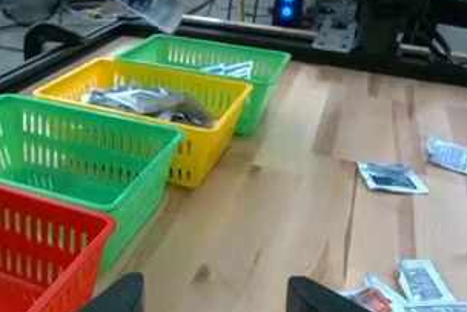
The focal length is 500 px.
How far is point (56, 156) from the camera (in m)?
0.419
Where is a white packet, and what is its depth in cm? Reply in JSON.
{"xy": [421, 282], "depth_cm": 32.6}
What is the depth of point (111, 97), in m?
0.444
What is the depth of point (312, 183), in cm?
43.1
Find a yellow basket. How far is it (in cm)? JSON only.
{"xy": [220, 94], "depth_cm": 48.0}
